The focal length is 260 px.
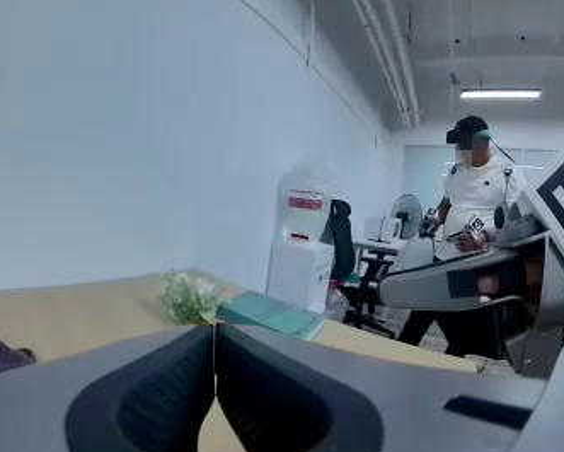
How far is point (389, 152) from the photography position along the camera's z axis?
5225mm

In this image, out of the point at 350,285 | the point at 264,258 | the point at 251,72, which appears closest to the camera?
the point at 251,72

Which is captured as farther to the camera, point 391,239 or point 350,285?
point 391,239

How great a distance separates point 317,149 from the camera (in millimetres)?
2269

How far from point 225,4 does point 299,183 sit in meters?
1.201

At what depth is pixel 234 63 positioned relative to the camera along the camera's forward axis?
124.4 centimetres

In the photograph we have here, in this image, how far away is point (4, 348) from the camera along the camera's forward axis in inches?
10.15

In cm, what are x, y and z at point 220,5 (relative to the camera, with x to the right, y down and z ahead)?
(-27.4, -120.5, 109.7)

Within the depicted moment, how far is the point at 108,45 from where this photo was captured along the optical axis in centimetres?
65.2

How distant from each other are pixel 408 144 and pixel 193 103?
18.391 feet

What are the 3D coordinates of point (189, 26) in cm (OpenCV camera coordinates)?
(-39.0, -94.5, 95.2)

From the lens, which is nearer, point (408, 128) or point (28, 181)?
point (28, 181)

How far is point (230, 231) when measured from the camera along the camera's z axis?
1391mm

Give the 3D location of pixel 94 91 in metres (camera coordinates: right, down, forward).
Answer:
(-0.620, -0.459, 0.650)

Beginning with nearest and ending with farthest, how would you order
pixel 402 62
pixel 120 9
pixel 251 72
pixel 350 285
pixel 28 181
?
pixel 28 181 → pixel 120 9 → pixel 251 72 → pixel 350 285 → pixel 402 62

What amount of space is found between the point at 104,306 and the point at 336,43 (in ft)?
10.599

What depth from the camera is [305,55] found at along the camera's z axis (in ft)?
6.438

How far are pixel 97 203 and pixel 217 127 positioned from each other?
70.1cm

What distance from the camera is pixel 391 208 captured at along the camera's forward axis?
17.870ft

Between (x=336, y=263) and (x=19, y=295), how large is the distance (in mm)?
2521

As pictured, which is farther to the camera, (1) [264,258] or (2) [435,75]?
(2) [435,75]

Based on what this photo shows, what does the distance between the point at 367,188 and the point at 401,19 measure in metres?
2.691

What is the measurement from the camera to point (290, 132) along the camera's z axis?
183.8cm
